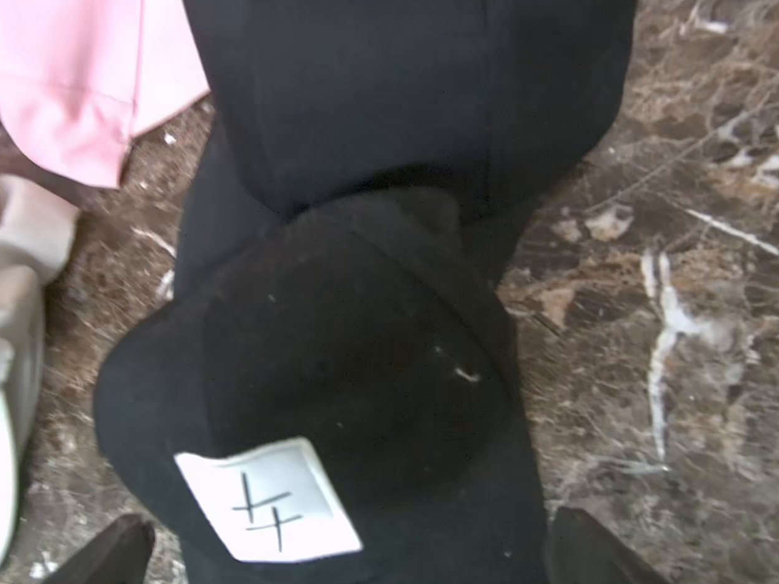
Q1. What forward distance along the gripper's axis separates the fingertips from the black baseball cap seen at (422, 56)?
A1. Approximately 0.080 metres.

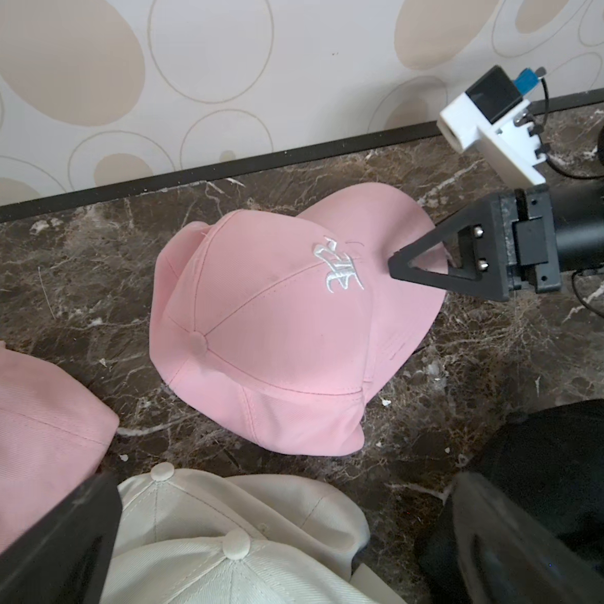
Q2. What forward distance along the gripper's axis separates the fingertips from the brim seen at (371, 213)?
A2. Approximately 0.234 metres.

